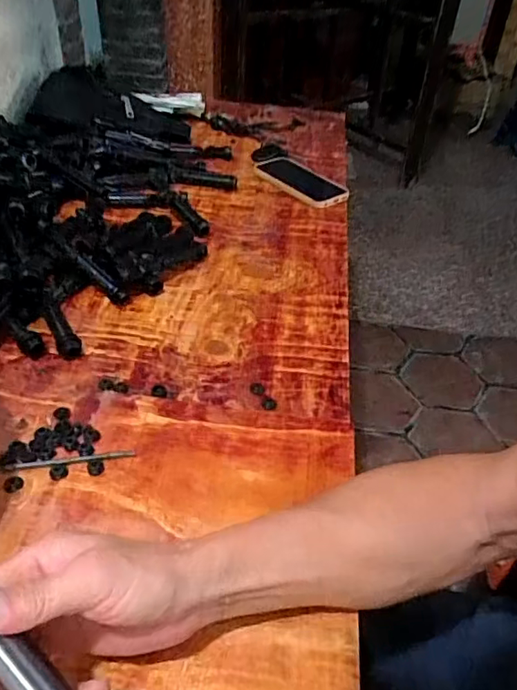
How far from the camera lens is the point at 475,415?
140.1 centimetres

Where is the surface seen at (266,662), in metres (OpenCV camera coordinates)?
(0.005, 0.212, 0.363)

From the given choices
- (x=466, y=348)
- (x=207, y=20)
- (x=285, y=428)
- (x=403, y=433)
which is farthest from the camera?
(x=207, y=20)

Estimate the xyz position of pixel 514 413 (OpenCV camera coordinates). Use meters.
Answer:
(0.663, 0.178, 1.406)

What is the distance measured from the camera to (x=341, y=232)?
789 mm

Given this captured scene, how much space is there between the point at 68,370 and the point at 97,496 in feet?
0.540

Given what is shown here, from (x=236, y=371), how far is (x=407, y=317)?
1192mm

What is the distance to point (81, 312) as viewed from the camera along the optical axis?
633mm

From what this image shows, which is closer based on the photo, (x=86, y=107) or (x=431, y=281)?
(x=86, y=107)

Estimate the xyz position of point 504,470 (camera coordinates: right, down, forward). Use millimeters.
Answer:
(178, 91, 392)

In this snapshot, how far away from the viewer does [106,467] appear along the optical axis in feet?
1.544

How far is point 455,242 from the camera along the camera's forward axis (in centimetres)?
202.9

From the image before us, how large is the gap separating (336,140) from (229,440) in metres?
0.759

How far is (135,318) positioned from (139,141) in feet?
1.425

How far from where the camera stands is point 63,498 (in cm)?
44.6

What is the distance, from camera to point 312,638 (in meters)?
0.376

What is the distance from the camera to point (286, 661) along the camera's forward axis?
14.34 inches

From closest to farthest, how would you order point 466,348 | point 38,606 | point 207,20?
point 38,606, point 466,348, point 207,20

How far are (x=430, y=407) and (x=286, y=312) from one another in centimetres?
88.8

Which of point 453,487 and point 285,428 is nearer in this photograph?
point 453,487

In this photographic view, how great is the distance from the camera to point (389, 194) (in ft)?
7.739

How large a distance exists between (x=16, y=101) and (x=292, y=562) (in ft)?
3.177
